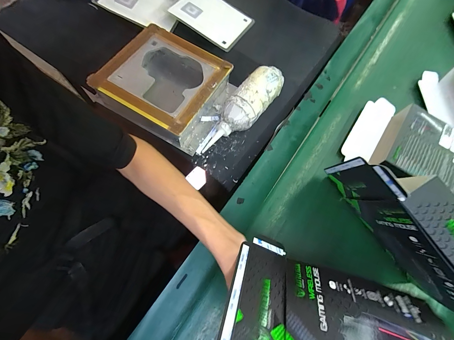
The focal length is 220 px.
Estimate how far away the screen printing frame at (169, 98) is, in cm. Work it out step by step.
Opposite edges: (90, 74), (203, 139)
True size ≈ 27.6 cm
Apparent size = sqrt((203 - 90)^2 + (139 - 74)^2) = 130 px
Distance = focal length * true size / apparent size = 220 * 27.6 / 130 = 46.7 cm
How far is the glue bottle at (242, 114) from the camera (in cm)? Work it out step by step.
Opposite edges: (277, 68), (202, 153)
True size ≈ 23.5 cm
Apparent size = sqrt((277 - 202)^2 + (153 - 68)^2) = 113 px
Distance = focal length * true size / apparent size = 220 * 23.5 / 113 = 45.8 cm
